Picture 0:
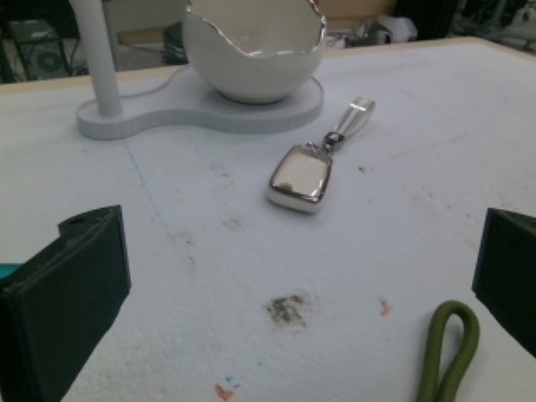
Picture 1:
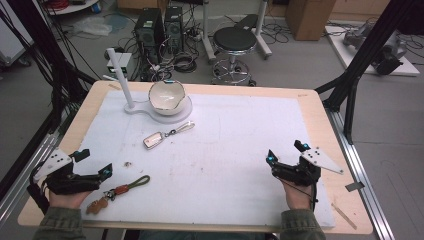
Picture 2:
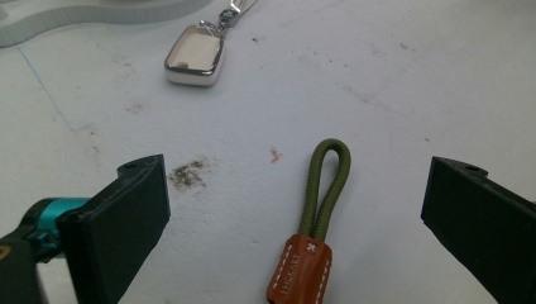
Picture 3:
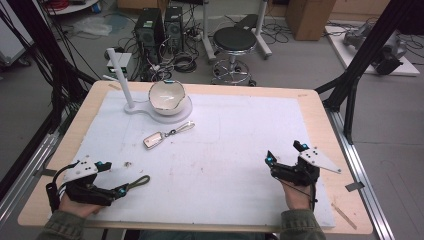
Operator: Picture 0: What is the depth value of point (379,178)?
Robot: About 11.8 inches.
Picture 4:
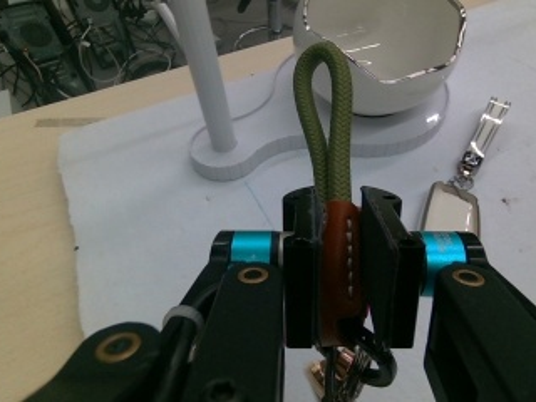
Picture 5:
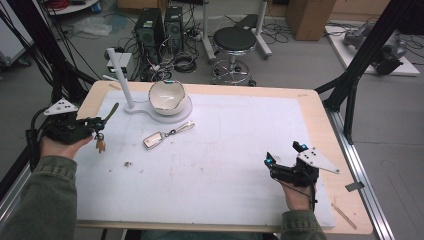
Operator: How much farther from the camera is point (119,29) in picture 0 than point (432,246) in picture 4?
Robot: 62.0 inches.
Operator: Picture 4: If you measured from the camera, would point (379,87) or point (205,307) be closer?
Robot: Point (205,307).
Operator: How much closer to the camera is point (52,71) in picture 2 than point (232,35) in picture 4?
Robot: 57.8 inches.
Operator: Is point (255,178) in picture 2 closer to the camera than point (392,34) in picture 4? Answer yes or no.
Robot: Yes.
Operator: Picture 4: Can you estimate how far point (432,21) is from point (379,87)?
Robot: About 4.0 inches.
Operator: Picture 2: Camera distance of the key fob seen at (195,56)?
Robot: About 8.4 inches.
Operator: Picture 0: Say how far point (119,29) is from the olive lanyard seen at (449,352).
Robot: About 73.7 inches.
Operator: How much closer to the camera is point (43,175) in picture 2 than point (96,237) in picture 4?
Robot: 4.6 inches.
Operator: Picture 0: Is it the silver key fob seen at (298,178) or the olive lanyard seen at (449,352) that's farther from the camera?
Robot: The silver key fob.
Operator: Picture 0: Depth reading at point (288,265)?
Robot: About 8.7 inches.
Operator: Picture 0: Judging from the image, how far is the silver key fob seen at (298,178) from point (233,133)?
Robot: About 4.0 inches.
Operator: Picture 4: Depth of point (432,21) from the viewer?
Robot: About 11.7 inches.
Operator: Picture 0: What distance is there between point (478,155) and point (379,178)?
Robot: About 4.7 inches.
